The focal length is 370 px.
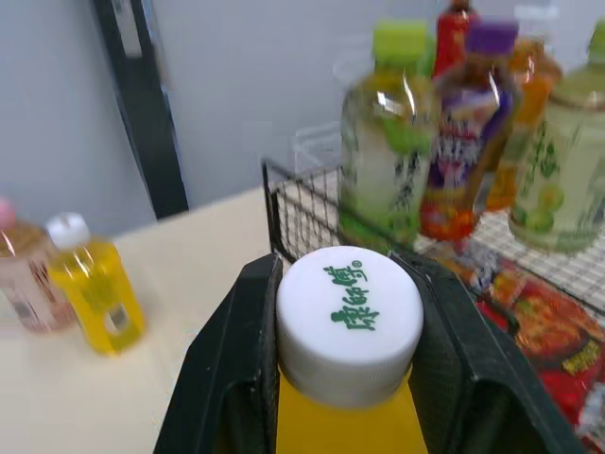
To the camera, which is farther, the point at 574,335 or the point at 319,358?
the point at 574,335

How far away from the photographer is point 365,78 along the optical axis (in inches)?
8.91

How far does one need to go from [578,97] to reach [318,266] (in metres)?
0.241

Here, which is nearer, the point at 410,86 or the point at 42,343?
the point at 410,86

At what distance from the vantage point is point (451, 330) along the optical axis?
6.4 cm

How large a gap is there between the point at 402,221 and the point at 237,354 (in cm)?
20.6

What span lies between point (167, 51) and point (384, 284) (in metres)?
0.690

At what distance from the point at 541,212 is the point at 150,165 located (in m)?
0.650

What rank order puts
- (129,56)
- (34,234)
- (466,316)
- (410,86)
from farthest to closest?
(129,56)
(34,234)
(410,86)
(466,316)

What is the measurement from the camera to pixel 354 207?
0.255 metres

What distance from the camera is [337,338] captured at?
0.071 m

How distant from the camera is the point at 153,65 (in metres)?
0.624

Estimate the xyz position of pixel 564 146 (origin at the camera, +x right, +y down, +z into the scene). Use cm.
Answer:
(17.3, -5.3, 24.3)

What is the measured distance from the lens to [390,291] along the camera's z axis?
80 mm

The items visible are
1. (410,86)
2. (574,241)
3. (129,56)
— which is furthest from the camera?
(129,56)

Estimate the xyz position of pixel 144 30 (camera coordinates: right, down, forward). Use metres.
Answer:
(-0.256, -0.313, 0.585)

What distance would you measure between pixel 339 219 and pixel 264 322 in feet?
0.697

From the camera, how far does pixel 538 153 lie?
261 mm

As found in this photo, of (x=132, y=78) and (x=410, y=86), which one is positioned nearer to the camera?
(x=410, y=86)

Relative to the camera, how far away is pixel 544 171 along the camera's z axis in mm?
261

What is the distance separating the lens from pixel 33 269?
14.74 inches

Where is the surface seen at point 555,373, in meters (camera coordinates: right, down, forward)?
(0.189, 0.110, 0.276)

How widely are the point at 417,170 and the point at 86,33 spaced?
0.588 meters
